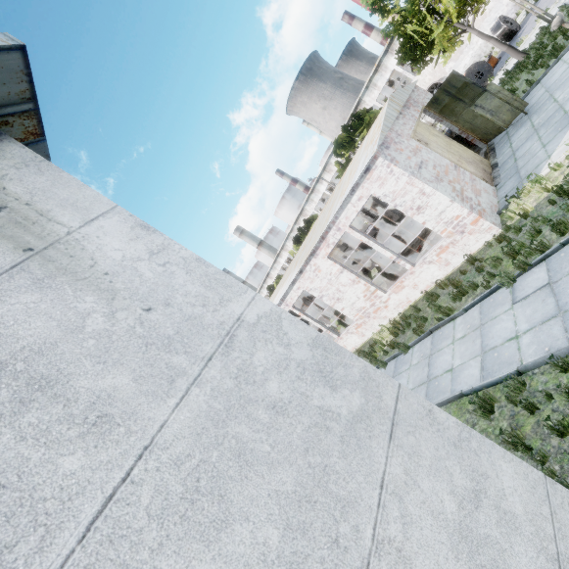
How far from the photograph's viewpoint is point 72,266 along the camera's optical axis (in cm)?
213

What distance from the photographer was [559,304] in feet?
22.5

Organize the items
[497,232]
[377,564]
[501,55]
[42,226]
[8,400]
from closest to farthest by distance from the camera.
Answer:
[8,400]
[377,564]
[42,226]
[497,232]
[501,55]

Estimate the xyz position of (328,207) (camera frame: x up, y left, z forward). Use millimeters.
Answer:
(4123, -2320, 16669)

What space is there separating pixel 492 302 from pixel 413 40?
1904cm

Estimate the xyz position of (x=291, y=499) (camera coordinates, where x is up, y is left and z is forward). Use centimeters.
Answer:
(-122, -4, 180)

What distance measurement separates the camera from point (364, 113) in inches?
1052

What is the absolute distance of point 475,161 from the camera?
14.3m

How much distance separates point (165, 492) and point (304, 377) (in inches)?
42.6

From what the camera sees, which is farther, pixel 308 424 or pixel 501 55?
pixel 501 55

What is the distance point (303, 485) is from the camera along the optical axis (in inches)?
73.5

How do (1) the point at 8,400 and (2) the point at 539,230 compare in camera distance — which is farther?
(2) the point at 539,230

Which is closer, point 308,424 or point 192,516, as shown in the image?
point 192,516

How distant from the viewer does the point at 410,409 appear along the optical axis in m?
2.46

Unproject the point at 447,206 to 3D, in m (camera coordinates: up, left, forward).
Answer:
(2.71, -5.60, 10.95)

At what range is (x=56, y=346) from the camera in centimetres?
181

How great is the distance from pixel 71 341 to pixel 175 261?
902 mm

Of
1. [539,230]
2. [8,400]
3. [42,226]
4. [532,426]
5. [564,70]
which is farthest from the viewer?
[564,70]

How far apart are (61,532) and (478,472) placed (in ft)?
8.57

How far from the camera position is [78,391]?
1.72m

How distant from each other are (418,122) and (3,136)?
16158mm

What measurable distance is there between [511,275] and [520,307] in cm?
112

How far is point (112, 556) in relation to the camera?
1405 millimetres
